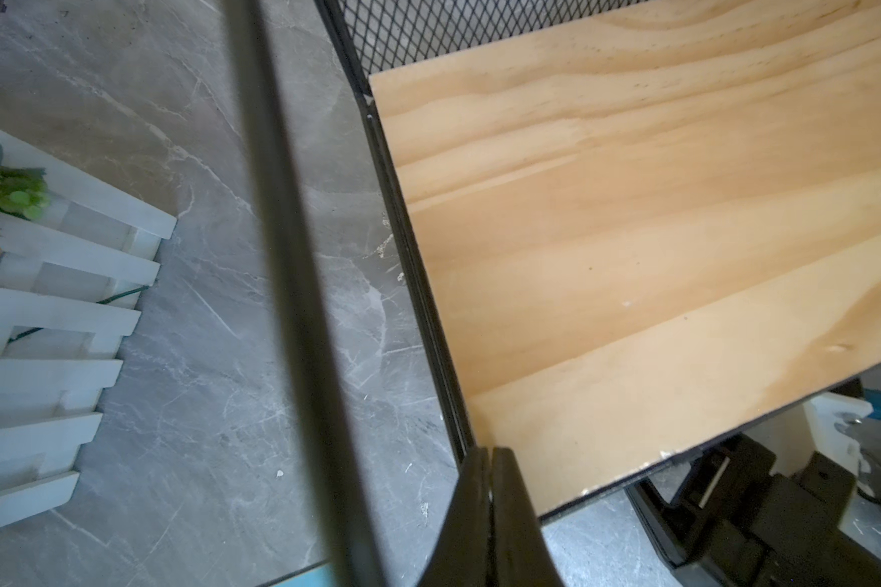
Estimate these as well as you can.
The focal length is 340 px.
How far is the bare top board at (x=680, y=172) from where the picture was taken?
approximately 5.3 inches

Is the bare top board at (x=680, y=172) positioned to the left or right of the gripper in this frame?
right

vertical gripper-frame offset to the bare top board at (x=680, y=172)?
up by 2.5 inches

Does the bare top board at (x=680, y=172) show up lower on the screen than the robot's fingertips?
no

